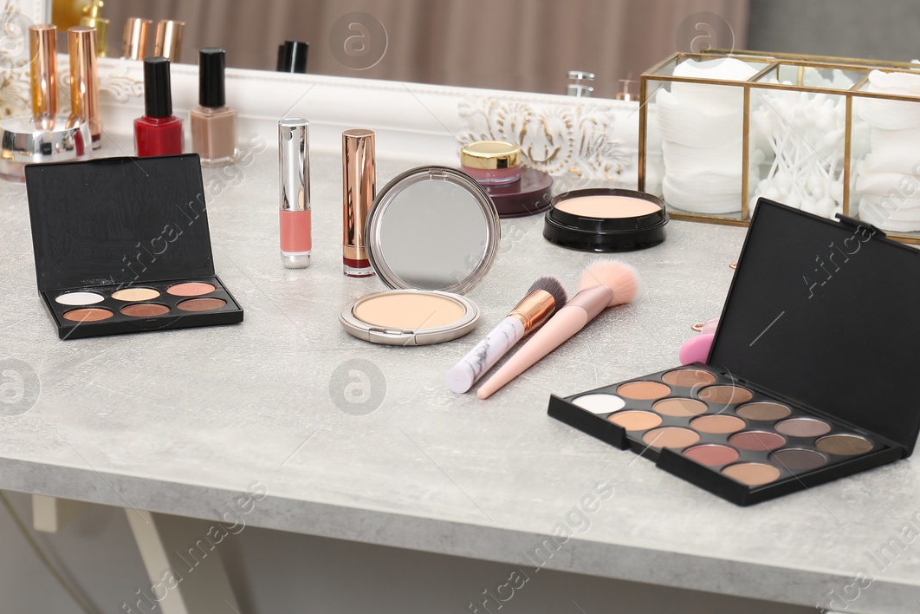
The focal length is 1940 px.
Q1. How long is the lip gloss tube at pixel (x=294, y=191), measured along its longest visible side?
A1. 3.5 in

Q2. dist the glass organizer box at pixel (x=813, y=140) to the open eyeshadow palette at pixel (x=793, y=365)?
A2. 10.8 in

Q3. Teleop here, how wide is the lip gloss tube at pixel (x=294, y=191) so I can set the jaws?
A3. 0.6 in

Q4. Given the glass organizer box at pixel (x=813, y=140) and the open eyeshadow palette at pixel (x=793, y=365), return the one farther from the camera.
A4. The glass organizer box

